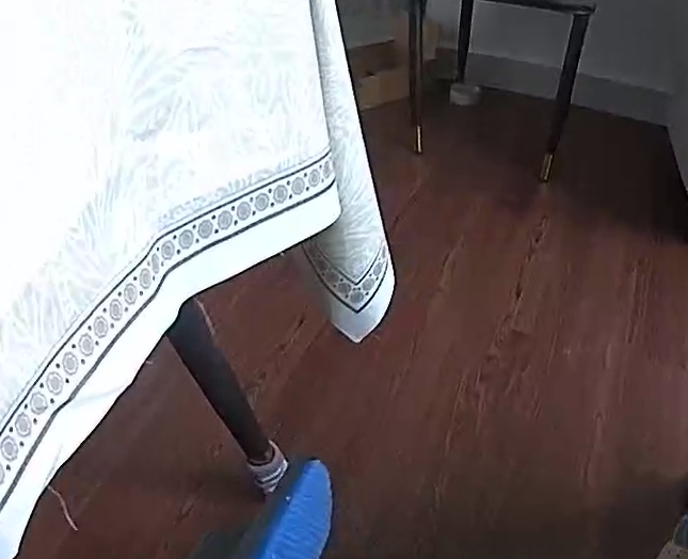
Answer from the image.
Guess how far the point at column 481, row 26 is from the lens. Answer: 167.4 centimeters.
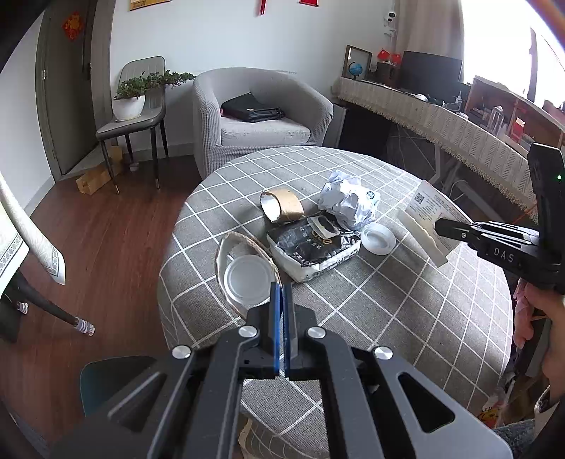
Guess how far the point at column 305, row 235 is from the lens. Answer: 18.8 centimeters.
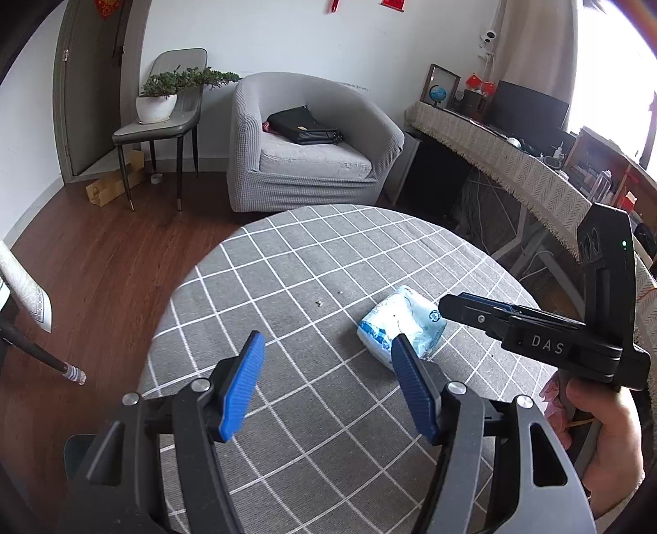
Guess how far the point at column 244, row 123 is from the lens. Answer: 69.0 centimeters.
